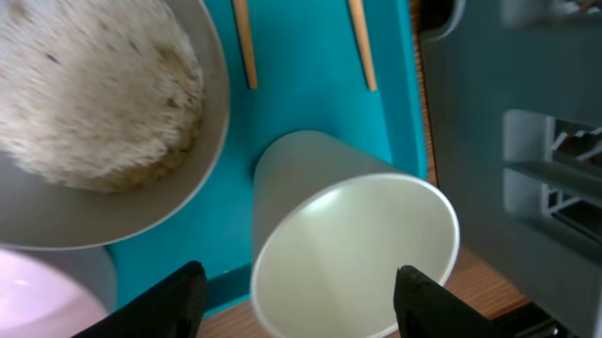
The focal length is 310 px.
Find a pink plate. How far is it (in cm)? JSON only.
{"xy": [38, 300], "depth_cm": 16.6}
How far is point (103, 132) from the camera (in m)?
0.134
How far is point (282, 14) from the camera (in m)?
0.145
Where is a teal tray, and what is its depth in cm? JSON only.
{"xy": [310, 56], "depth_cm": 15.6}
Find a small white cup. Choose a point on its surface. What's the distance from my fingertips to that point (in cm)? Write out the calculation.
Where the fingertips would meet: pixel (299, 278), depth ≈ 9.5 cm
Small white cup: pixel (348, 245), depth ≈ 15.7 cm
Forward = object depth - fingertip depth = 15.7 - 9.5 = 6.2 cm
Right of the fingertips ≈ 2.5 cm
Down from the fingertips ≈ 0.5 cm
Total distance = √(forward² + right² + down²) = √(6.2² + 2.5² + 0.5²) = 6.7 cm
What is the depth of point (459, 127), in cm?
17.0
